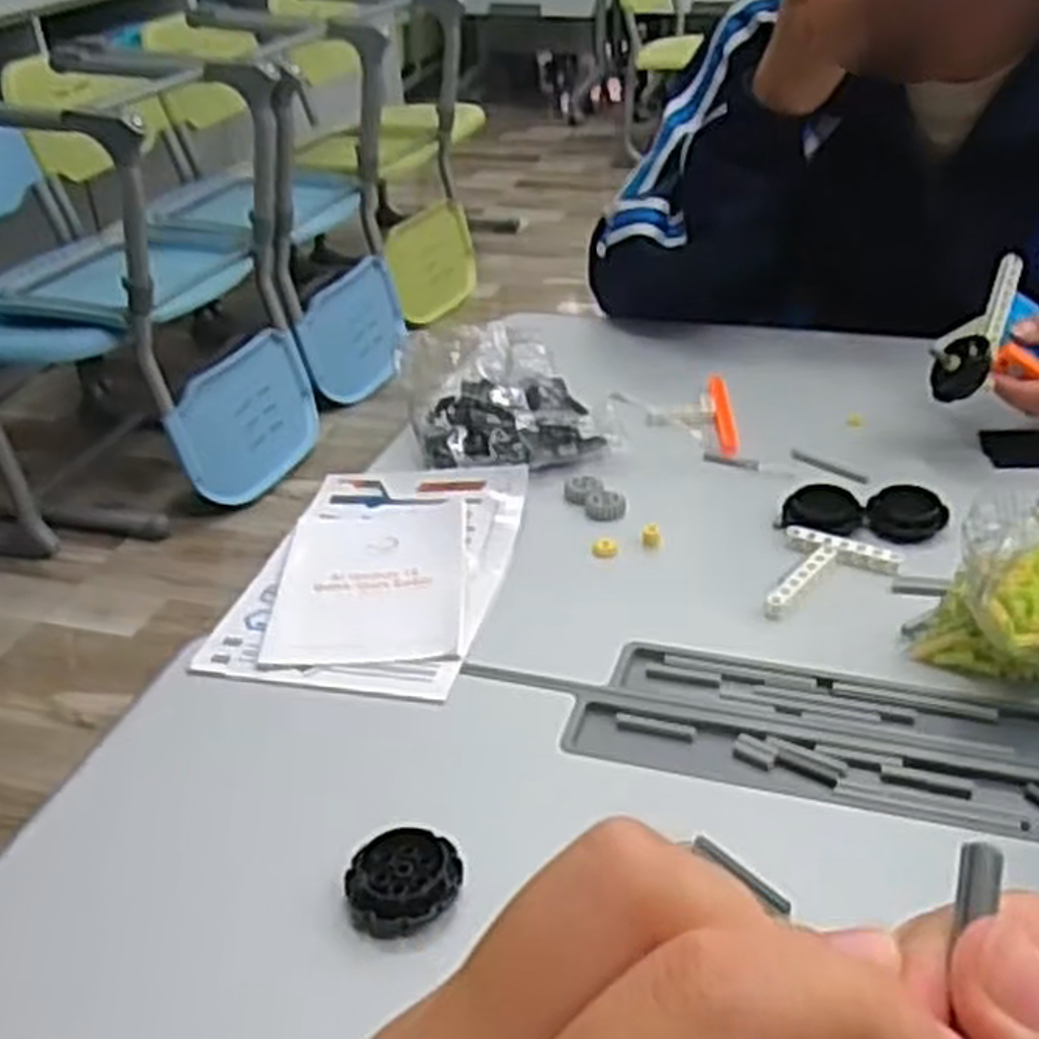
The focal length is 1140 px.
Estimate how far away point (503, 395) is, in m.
0.803
